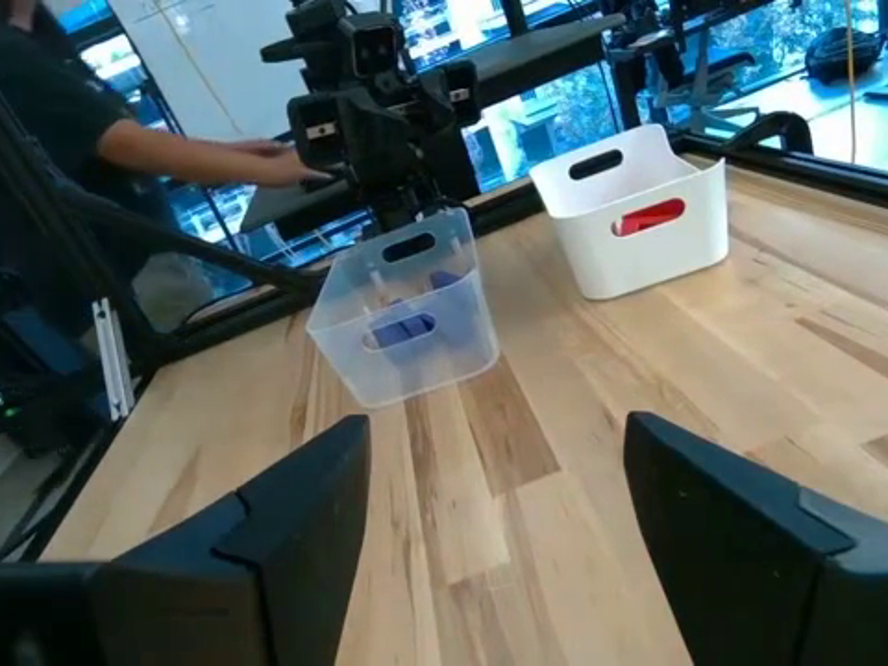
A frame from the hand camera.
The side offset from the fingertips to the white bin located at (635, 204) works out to 0.130 m to the right.
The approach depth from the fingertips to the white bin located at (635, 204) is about 0.366 m.
